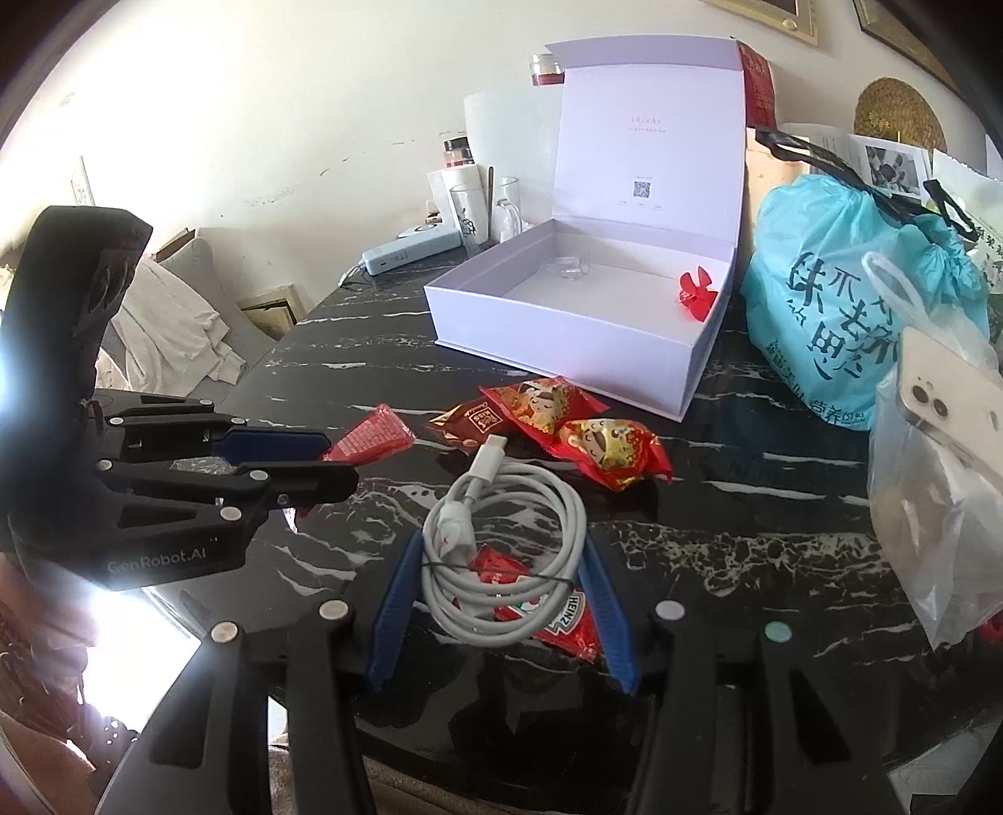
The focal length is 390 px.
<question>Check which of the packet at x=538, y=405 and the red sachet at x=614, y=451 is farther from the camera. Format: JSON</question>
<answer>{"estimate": "packet"}</answer>
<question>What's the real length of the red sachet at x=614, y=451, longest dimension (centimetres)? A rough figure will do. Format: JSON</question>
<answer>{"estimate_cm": 6}</answer>
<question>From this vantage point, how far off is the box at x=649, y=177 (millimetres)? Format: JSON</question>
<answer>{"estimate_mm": 327}</answer>
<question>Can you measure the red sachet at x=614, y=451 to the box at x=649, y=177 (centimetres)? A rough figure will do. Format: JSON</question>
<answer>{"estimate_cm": 34}</answer>
